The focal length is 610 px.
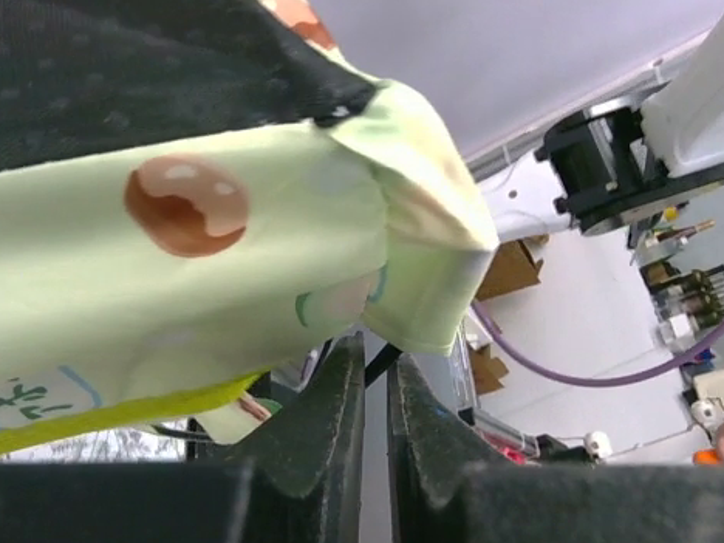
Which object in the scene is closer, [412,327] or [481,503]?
[481,503]

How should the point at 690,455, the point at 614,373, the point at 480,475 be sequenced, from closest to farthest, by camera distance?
the point at 480,475 → the point at 690,455 → the point at 614,373

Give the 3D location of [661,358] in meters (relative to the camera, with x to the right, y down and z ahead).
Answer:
(1.076, 0.311, 2.131)

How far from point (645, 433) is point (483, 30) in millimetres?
1792

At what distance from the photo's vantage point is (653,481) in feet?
0.107

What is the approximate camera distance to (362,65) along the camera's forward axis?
724mm

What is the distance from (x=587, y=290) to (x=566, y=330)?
7.48 inches

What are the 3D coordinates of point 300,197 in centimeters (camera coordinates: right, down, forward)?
(-1.0, -1.3, 10.5)

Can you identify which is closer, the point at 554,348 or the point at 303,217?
the point at 303,217

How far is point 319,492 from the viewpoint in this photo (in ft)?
0.214

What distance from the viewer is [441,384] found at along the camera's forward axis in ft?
3.082

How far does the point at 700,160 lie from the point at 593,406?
6.315 ft

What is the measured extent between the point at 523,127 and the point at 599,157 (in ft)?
1.251

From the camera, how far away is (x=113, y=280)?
101 millimetres

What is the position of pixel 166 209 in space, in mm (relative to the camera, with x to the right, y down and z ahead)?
(-32, -10, 101)

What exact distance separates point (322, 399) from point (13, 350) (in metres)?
0.051

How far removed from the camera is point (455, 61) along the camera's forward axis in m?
0.731

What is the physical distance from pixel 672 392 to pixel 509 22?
180.3 centimetres

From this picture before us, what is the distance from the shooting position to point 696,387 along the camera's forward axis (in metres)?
2.034

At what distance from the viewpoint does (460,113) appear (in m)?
0.808

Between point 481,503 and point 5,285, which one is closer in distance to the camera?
point 481,503

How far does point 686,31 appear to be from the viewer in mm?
726

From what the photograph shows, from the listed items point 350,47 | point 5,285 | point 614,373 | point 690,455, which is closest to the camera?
point 5,285
